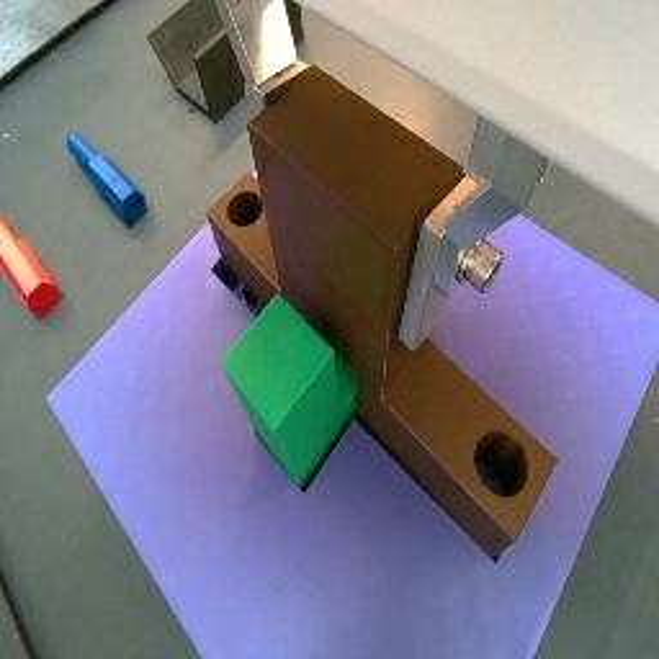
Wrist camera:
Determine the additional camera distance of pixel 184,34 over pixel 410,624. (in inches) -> approximately 9.0 inches
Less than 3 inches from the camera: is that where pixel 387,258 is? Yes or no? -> no
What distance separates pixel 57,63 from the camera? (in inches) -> approximately 17.3 inches
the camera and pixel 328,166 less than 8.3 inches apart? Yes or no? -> yes
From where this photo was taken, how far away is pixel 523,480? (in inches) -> approximately 6.3 inches
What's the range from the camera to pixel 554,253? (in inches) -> approximately 8.5 inches
